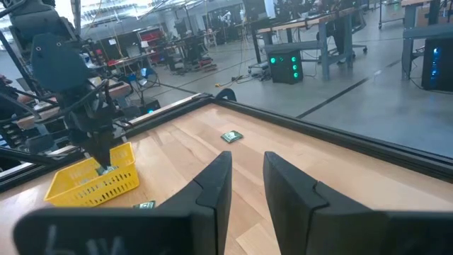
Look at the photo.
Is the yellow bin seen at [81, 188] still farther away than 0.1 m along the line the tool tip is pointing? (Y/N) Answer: Y
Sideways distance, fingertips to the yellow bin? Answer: 0.260 m left
